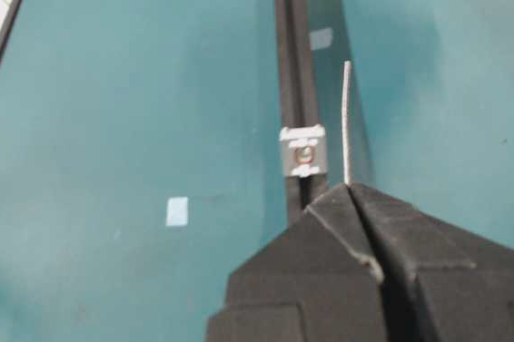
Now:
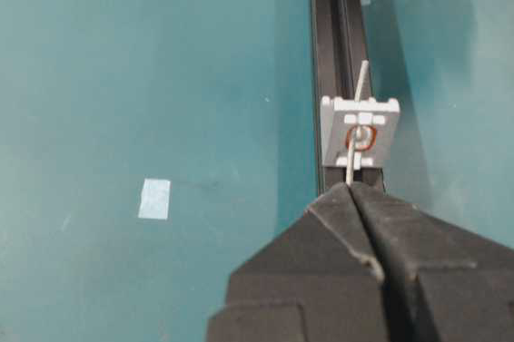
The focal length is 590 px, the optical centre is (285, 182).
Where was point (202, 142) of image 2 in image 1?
[208, 168]
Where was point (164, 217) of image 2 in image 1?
[185, 226]
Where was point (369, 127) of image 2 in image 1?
[310, 147]
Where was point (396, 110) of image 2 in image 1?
[322, 134]
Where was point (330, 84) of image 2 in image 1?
[289, 118]
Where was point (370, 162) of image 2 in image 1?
[317, 170]
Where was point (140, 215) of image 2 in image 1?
[167, 225]
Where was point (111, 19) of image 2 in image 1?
[134, 83]
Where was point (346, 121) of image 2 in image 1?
[290, 146]
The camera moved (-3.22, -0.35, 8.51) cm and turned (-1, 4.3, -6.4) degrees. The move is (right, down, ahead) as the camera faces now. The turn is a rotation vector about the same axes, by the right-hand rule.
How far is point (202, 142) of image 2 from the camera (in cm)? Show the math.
Match in image 1: (208, 168)
Lens distortion: small
With the camera's turn undone = (208, 168) rotated by (1, -4.3, 6.4) degrees = (165, 146)
Disparity in x = 165 - 202 = -37 px
Pixels from centre = 165 - 285 = -120 px
Depth = (focal length · move right - pixels from centre · move ahead) / disparity = (590 · (-3.22) - (-120) · 8.51) / (-37) = (-1899.8 - (-1021.2)) / (-37) = -878.6 / (-37) = 23.7 cm
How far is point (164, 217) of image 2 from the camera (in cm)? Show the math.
Match in image 1: (185, 226)
Lens distortion: small
With the camera's turn undone = (185, 226) rotated by (1, -4.3, 6.4) degrees = (135, 202)
Disparity in x = 135 - 164 = -29 px
Pixels from centre = 135 - 285 = -150 px
Depth = (focal length · move right - pixels from centre · move ahead) / disparity = (590 · (-3.22) - (-150) · 8.51) / (-29) = (-1899.8 - (-1276.5)) / (-29) = -623.3 / (-29) = 21.5 cm
